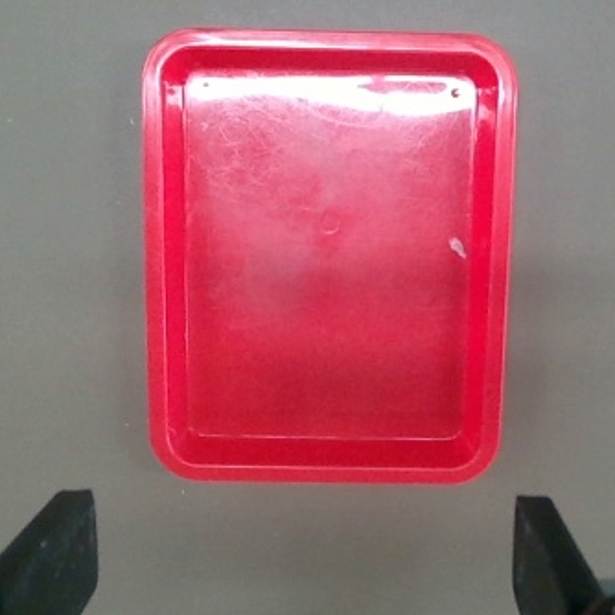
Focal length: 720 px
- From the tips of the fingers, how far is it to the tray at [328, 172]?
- 15.5 inches
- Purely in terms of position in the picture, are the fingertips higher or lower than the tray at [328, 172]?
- lower
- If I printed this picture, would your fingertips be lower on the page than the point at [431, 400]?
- yes
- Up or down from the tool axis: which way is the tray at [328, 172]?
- up
